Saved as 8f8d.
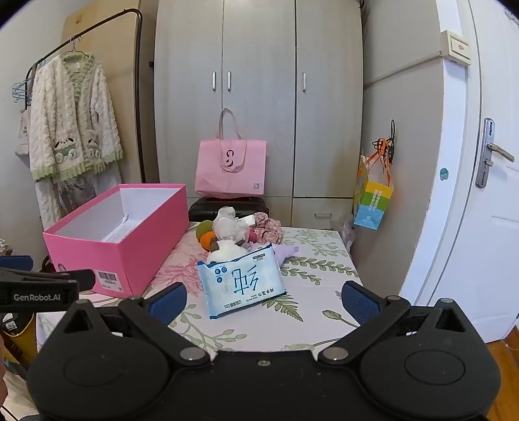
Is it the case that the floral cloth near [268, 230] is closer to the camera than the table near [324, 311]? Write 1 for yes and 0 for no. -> 0
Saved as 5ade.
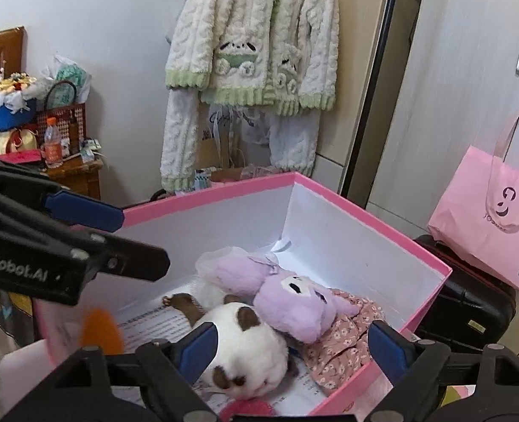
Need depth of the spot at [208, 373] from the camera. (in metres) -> 0.193 meters
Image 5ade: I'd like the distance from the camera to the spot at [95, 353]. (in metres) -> 0.080 meters
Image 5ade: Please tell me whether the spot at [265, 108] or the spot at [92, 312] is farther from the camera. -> the spot at [265, 108]
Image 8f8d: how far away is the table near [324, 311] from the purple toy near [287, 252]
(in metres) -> 0.138 meters
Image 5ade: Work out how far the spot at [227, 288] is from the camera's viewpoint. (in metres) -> 0.249 meters
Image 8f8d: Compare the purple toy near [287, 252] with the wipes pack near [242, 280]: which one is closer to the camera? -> the wipes pack
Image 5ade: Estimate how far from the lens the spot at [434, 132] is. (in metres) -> 0.781 meters
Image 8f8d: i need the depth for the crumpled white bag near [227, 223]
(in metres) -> 0.427 meters
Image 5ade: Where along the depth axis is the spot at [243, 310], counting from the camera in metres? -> 0.215 meters
